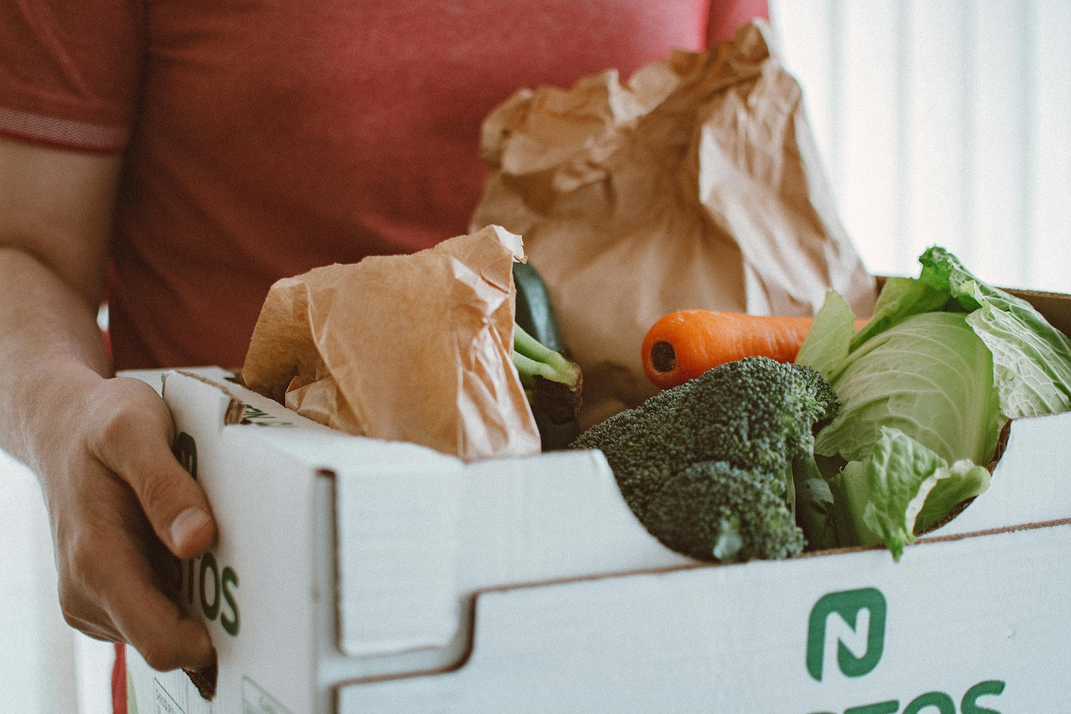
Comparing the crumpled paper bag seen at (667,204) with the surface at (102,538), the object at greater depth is the crumpled paper bag seen at (667,204).
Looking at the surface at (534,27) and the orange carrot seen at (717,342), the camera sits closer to the orange carrot seen at (717,342).
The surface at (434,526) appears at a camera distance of 0.40 m.
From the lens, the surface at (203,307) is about 0.83 m away.
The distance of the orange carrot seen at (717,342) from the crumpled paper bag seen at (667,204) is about 0.14 m.
